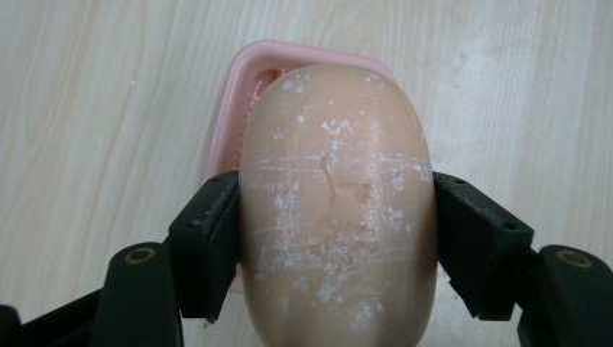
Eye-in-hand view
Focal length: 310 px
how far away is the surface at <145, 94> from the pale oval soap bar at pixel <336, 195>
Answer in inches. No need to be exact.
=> Somewhere around 6 inches.
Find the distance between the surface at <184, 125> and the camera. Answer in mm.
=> Estimated at 185 millimeters.
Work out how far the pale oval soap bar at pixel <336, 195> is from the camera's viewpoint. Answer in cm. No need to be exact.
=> I'd say 7 centimeters.
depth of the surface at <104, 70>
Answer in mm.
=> Depth: 190 millimeters.
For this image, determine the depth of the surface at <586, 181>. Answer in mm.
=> That's 173 millimeters.
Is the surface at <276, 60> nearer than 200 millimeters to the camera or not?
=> yes
